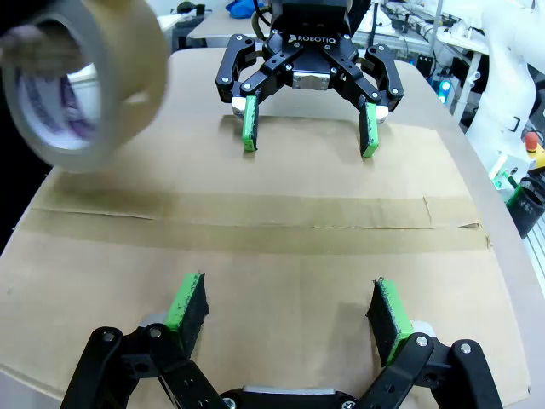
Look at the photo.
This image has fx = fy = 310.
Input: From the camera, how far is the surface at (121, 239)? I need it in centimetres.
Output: The surface at (121, 239) sits about 17.0 centimetres away.
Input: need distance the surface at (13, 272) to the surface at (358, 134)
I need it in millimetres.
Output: About 286 millimetres.
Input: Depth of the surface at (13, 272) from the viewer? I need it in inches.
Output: 5.7 inches, roughly.
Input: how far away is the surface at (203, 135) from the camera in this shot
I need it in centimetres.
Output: Close to 24.9 centimetres.
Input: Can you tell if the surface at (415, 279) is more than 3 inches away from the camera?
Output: Yes
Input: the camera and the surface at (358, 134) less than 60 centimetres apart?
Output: Yes
